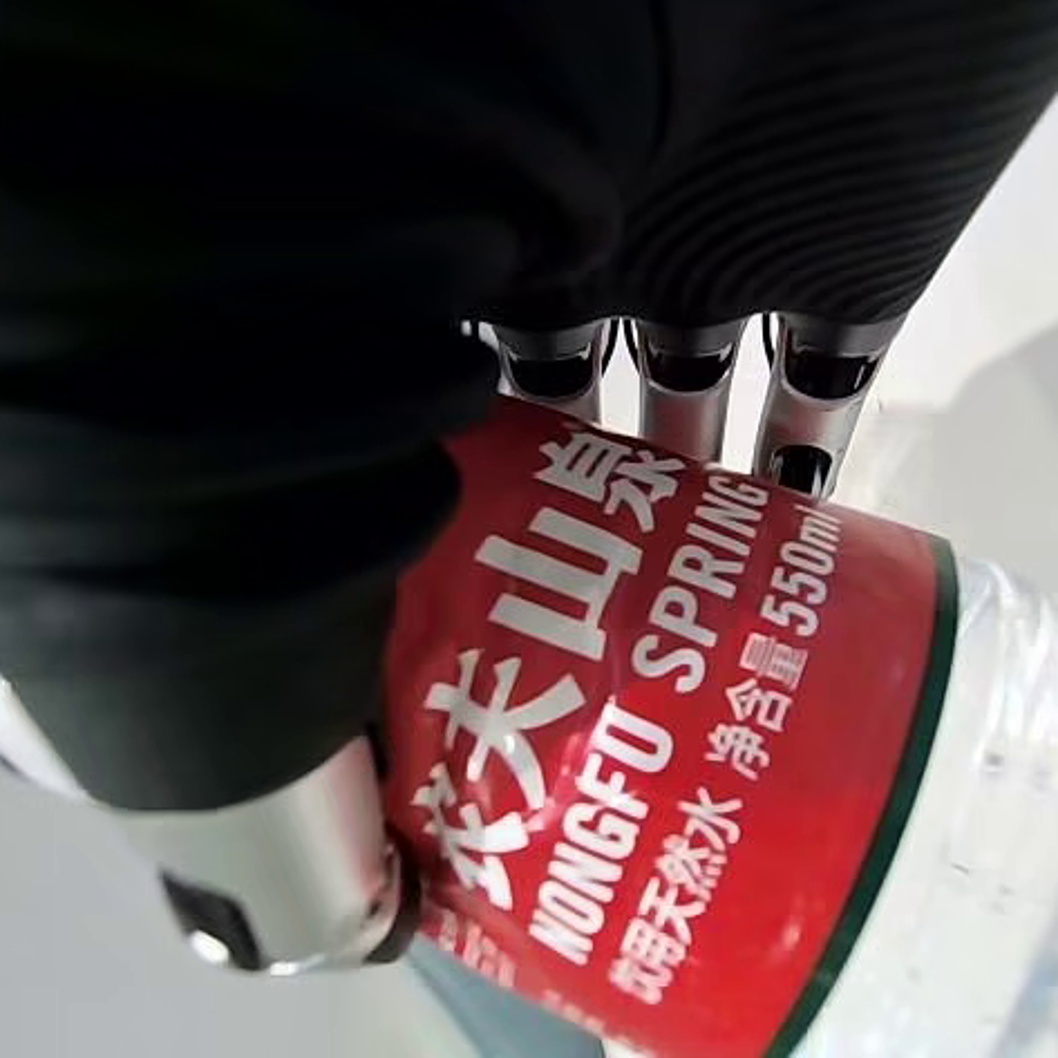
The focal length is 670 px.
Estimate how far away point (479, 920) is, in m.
0.078
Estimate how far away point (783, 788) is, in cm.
7.4
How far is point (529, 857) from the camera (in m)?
0.074
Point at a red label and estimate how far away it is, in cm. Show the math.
Location: (658, 660)
Opposite edges: (542, 1002), (718, 471)
Apparent size = sqrt((718 - 542)**2 + (1002 - 471)**2) = 559 px
Physical size ~ 6.9 cm
Distance from the camera = focal length * physical size / apparent size = 670 * 6.9 / 559 = 8.3 cm
